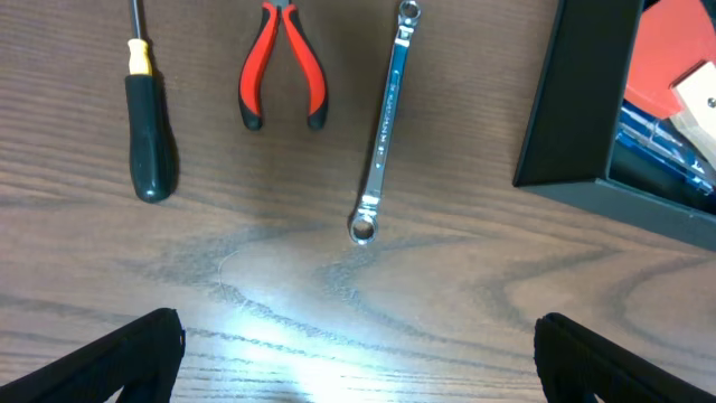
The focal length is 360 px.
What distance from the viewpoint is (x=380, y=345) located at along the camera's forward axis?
0.799ft

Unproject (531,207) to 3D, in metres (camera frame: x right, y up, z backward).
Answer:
(0.123, -0.004, -0.261)

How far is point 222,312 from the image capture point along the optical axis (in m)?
0.231

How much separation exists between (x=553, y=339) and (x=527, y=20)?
0.256m

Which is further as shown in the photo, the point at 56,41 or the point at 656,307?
the point at 656,307

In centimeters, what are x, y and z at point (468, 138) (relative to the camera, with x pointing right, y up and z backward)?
(7.6, 4.5, -25.6)

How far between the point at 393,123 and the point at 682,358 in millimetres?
284

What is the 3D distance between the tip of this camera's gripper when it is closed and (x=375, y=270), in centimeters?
15.0

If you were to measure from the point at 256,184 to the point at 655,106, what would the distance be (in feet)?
0.897

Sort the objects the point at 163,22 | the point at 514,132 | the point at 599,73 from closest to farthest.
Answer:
the point at 599,73
the point at 163,22
the point at 514,132

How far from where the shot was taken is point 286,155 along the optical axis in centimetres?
23.9

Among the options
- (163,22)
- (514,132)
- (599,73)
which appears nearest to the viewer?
(599,73)

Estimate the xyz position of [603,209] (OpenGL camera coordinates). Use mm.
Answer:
(164, -5, -243)

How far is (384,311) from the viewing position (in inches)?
9.62

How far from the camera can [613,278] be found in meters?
0.268

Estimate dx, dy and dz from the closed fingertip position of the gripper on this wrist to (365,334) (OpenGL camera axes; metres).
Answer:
(0.004, -0.054, -0.147)

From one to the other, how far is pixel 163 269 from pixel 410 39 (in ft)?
0.720

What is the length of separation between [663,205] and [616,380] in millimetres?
168

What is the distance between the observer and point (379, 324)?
244mm

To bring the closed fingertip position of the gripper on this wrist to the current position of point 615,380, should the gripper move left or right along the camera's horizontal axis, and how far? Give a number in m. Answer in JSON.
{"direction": "right", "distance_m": 0.048}

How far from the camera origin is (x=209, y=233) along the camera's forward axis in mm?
231

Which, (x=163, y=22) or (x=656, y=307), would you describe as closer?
(x=163, y=22)

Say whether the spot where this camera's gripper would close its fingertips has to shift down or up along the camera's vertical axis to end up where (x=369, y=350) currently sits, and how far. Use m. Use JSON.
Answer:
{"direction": "down", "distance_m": 0.066}

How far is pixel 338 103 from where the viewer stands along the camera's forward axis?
24.5 cm

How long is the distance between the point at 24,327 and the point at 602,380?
0.953 ft

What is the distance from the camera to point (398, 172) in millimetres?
249

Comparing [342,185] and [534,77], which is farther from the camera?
[534,77]
